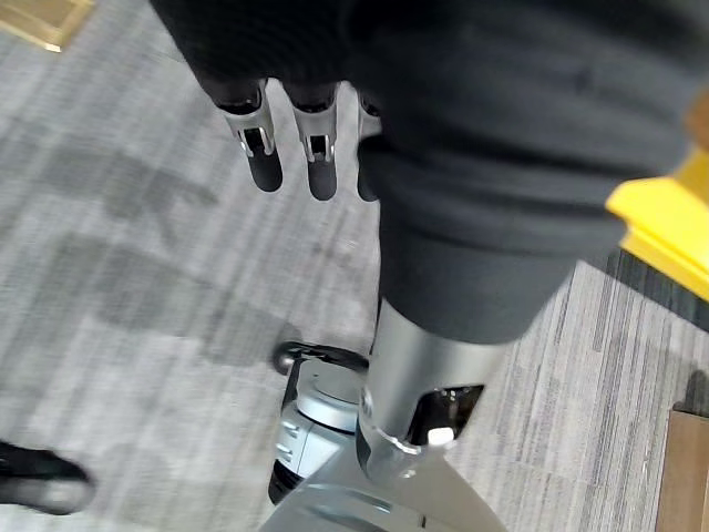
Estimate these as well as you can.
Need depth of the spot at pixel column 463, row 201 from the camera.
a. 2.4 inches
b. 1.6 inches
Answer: a.
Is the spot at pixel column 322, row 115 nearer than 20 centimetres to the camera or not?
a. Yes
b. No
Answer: a.
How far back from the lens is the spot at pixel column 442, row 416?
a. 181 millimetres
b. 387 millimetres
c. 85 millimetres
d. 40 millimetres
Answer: c.
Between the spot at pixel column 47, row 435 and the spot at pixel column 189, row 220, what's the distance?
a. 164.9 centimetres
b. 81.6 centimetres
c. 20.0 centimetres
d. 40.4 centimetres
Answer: d.
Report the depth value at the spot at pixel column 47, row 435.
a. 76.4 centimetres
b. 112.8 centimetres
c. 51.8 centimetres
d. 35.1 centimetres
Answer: c.
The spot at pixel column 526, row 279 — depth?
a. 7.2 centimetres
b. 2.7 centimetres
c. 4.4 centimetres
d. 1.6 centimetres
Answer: a.
